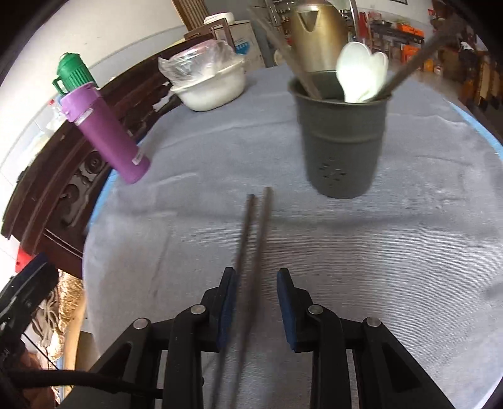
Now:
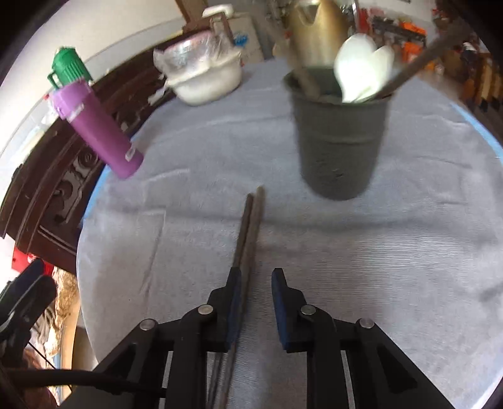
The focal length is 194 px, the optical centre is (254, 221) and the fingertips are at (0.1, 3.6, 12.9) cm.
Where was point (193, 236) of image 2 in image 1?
[202, 236]
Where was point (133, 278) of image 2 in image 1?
[141, 281]
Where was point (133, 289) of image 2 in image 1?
[141, 291]
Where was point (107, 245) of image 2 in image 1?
[114, 248]
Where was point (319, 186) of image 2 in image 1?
[324, 185]
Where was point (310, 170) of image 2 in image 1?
[314, 170]
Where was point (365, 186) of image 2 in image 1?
[368, 184]
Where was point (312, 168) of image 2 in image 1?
[316, 168]
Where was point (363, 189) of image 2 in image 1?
[367, 188]
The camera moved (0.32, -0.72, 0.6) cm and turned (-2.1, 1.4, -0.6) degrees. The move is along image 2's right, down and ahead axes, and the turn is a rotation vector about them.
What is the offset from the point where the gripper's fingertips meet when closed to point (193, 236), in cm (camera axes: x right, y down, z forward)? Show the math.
Same point in image 1: (202, 236)
Lens distortion: small
With the camera's turn undone = (202, 236) rotated by (2.1, -1.4, 0.6) degrees = (197, 228)
Shift in y = 228 - 236 = -8 px, too small to triangulate
Estimated depth ≈ 18.9 cm
Right of the camera ≈ -6.2 cm
Down from the camera ≈ 1.4 cm
Offset = (right, down, depth) - fingertips = (-6.2, 1.4, 18.9) - (0.1, 3.6, 12.9) = (-6.3, -2.2, 6.0) cm
Would the fingertips close on that exact spot? no
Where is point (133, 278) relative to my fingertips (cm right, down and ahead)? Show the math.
Same point in image 1: (141, 281)
Lens distortion: too large to triangulate
Estimated depth ≈ 18.3 cm
Right of the camera ≈ -13.8 cm
Down from the camera ≈ 6.5 cm
Offset = (right, down, depth) - fingertips = (-13.8, 6.5, 18.3) - (0.1, 3.6, 12.9) = (-13.9, 2.9, 5.4) cm
Would the fingertips close on that exact spot? no
